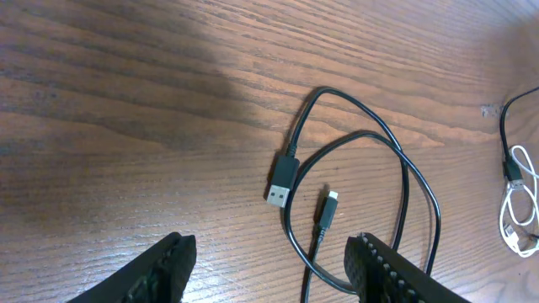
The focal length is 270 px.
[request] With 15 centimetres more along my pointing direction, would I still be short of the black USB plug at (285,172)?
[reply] no
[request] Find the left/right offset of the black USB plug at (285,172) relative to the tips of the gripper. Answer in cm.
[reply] right: 0.9 centimetres
